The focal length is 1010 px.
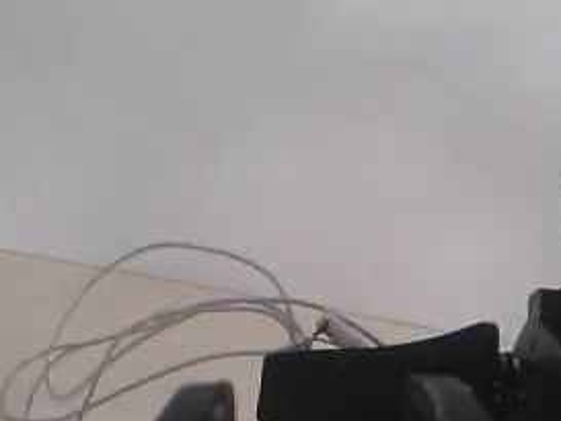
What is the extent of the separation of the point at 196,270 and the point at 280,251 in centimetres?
6.0

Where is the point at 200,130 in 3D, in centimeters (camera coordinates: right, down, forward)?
(-5.0, -5.0, 63.2)

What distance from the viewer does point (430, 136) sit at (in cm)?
64.5

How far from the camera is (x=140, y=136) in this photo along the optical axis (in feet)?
2.069

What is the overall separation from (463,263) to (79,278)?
26.4cm

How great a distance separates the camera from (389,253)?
2.285 ft

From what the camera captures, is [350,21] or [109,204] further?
[109,204]

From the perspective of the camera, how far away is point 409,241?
69.2cm

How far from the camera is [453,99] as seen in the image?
0.631 meters

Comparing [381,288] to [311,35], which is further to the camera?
[381,288]

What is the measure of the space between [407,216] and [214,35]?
18.5cm

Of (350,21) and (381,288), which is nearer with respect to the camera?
(350,21)

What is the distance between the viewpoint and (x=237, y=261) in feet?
2.272

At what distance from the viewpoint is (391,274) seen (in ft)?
2.320

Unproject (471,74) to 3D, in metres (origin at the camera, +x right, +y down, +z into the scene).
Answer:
(0.119, -0.084, 0.622)

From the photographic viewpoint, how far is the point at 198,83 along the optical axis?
2.011 ft

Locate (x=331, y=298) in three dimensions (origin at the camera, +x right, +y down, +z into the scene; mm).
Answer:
(36, 62, 715)

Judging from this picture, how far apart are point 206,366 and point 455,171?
0.205 meters

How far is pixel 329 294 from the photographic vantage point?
0.713 meters

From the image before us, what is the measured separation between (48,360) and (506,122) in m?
0.319

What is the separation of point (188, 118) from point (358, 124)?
107mm
